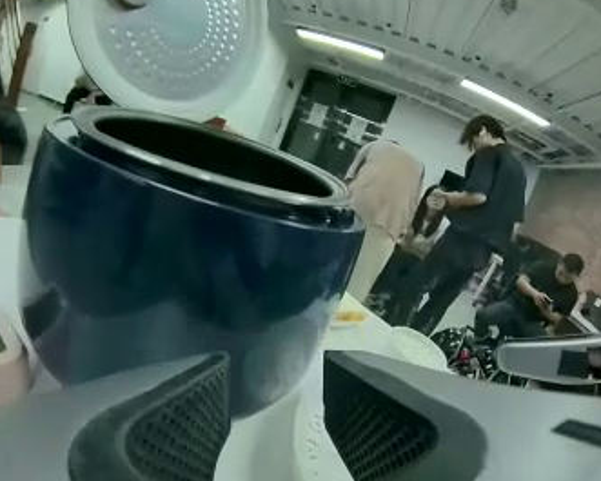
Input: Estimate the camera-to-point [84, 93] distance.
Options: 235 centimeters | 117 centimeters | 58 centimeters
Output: 235 centimeters
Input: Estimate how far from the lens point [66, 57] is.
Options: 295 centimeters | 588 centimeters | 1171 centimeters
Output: 295 centimeters
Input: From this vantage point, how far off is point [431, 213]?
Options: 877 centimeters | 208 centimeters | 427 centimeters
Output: 208 centimeters
